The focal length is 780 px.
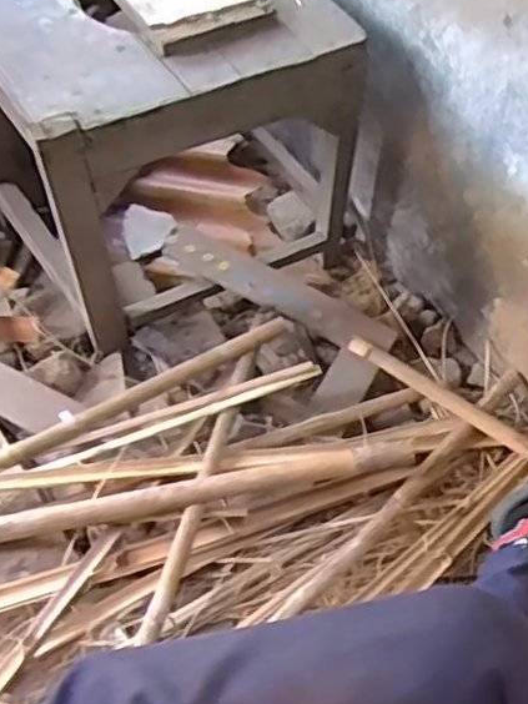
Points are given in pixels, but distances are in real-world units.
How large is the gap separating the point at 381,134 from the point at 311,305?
0.912 feet

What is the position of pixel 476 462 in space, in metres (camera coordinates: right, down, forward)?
(0.306, 0.159, 1.083)

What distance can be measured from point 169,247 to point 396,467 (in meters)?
0.510

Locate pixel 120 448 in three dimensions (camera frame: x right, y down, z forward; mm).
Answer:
(-185, 131, 1074)

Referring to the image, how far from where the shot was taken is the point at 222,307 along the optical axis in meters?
1.285

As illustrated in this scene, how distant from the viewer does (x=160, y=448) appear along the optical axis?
1073 millimetres

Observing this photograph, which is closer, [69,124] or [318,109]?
[69,124]

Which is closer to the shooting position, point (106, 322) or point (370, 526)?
point (370, 526)

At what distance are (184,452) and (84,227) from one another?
1.037ft

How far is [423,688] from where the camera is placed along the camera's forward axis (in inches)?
19.19

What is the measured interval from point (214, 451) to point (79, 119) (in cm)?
43.8

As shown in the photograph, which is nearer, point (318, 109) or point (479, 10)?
point (479, 10)

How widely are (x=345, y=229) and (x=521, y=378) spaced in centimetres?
38.7

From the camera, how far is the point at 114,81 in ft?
3.006

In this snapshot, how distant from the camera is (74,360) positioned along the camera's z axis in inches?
47.62

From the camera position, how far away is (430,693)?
48.5cm

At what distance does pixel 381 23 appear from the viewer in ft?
3.384

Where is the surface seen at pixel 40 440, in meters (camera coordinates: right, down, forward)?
(-0.285, 0.117, 1.071)

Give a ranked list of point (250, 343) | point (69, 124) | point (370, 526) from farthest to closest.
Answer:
1. point (250, 343)
2. point (370, 526)
3. point (69, 124)

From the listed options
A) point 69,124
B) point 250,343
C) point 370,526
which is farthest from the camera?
point 250,343

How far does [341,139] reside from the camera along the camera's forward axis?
1.097m

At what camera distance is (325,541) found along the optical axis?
3.381ft

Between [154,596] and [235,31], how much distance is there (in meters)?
0.698
